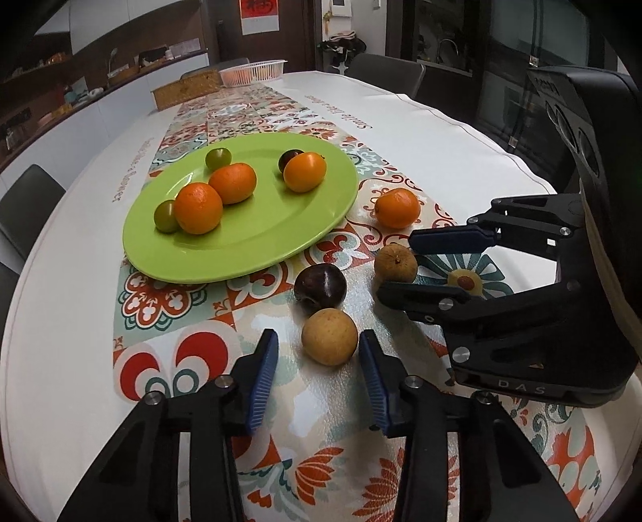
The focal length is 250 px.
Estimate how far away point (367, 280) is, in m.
0.156
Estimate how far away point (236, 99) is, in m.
0.516
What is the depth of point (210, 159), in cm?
22.4
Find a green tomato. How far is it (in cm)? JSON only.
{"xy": [165, 221], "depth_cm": 16.8}
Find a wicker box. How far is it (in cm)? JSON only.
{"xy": [206, 82], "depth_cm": 63.3}
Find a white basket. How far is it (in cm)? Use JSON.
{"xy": [241, 75], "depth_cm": 64.2}
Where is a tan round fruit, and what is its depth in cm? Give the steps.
Location: (328, 336)
Edge pixels: (305, 322), (354, 350)
Apparent size = √((354 − 305)² + (350 − 322)²) = 56 px
Actual size ≈ 2.7 cm
Depth = focal length × actual size / apparent size = 250 × 2.7 / 56 = 12.1 cm
